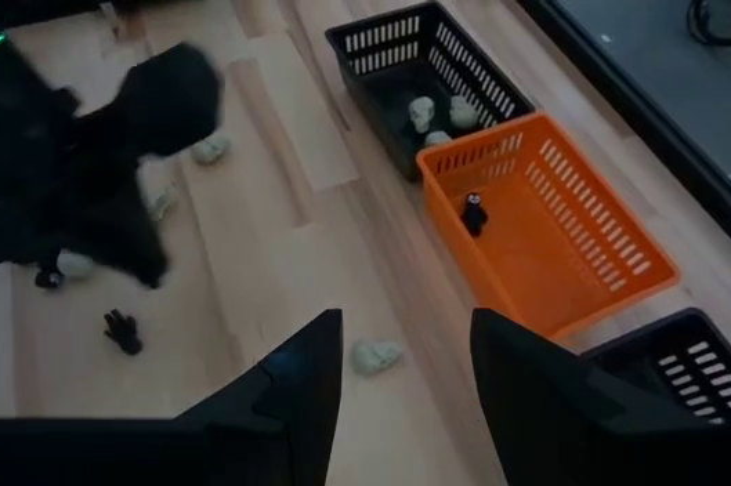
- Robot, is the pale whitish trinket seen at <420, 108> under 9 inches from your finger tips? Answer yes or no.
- No.
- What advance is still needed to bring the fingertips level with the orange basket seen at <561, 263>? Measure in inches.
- 8.7 inches.
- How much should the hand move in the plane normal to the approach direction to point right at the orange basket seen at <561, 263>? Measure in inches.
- Right: 5.6 inches / down: 2.8 inches.
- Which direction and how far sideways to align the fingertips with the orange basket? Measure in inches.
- Right: 5.6 inches.
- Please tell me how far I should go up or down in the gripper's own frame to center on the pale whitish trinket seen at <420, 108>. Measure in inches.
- Up: 1.4 inches.
